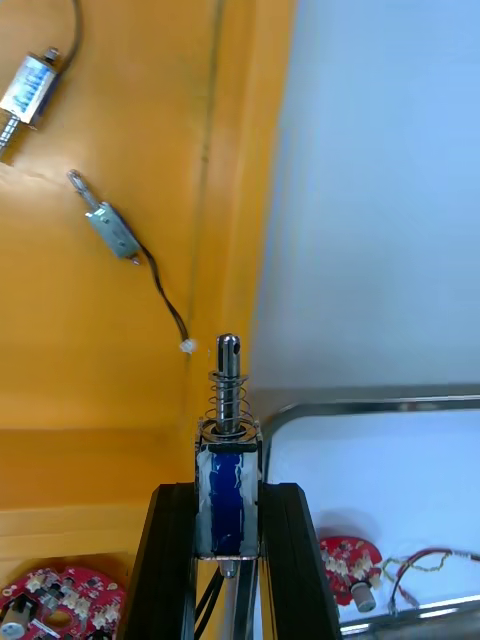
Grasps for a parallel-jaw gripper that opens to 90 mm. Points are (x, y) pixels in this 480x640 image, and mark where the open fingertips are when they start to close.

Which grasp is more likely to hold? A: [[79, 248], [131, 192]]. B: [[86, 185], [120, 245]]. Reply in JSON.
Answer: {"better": "A", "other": "too_narrow"}

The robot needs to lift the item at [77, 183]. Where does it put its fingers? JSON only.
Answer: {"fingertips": [[76, 235], [130, 196]]}

